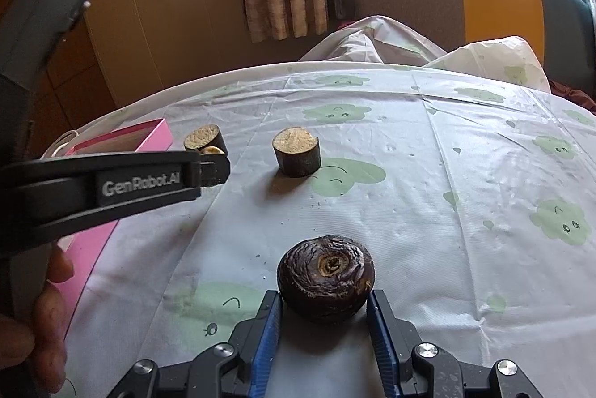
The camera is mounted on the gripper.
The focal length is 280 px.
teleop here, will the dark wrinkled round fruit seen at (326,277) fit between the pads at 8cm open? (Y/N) Y
